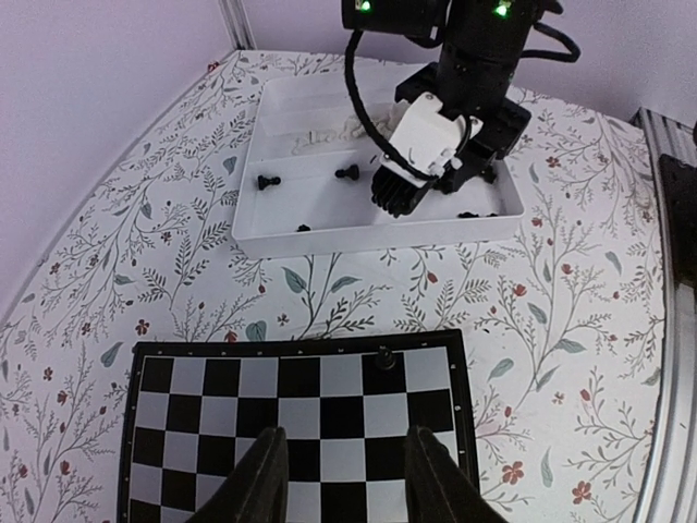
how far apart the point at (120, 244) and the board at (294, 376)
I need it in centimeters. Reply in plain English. The direct distance between the point at (120, 244) and the board at (294, 376) works out to 27.6 cm.
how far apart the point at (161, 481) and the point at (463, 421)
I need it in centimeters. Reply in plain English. The direct distance between the point at (161, 481) and the point at (463, 421) works out to 23.5 cm.
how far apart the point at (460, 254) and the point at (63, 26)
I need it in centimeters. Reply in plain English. The direct distance between the point at (460, 254) and the point at (63, 26) works out to 56.8 cm.
